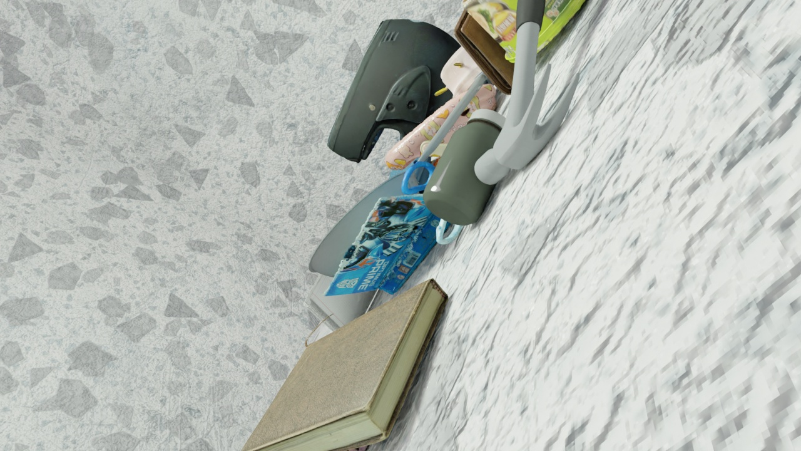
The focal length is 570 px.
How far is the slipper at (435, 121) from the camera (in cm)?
85.5
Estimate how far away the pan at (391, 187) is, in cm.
78.6
